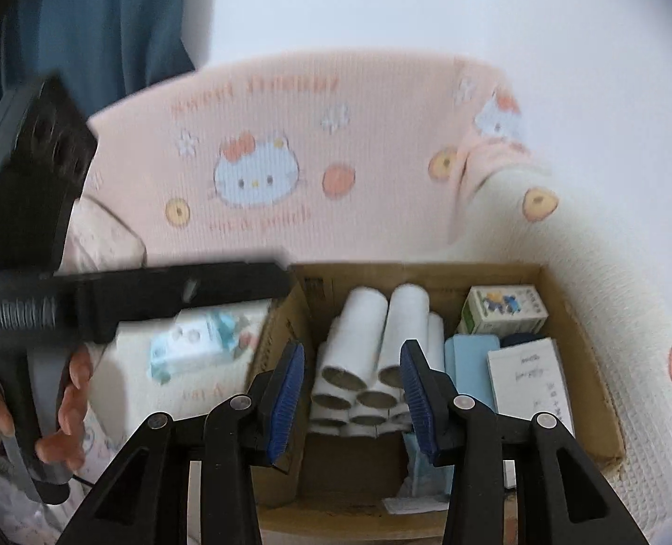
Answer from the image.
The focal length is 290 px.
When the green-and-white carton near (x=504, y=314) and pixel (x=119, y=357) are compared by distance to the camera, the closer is the green-and-white carton near (x=504, y=314).
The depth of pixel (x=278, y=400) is 3 in.
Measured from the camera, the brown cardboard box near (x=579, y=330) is 8 in away.
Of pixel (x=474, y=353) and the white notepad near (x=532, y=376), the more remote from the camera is pixel (x=474, y=353).
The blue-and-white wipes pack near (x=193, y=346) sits 17 in from the camera.
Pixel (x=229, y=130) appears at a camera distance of 19 in.
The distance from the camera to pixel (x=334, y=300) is 13 in.
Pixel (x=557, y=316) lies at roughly 9 in from the camera.
